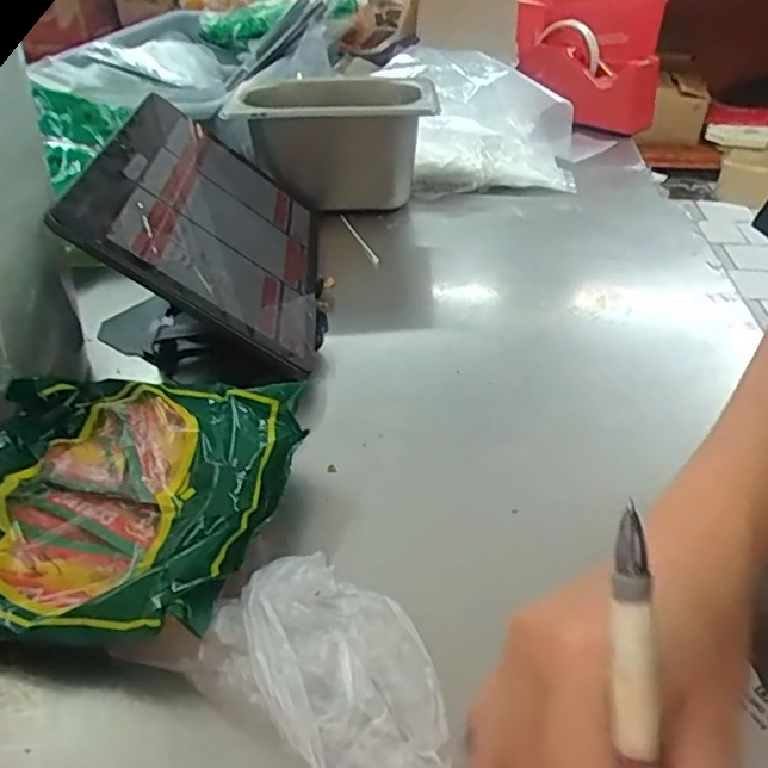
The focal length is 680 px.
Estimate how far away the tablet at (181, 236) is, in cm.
47.4
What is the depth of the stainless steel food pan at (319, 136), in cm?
62.3
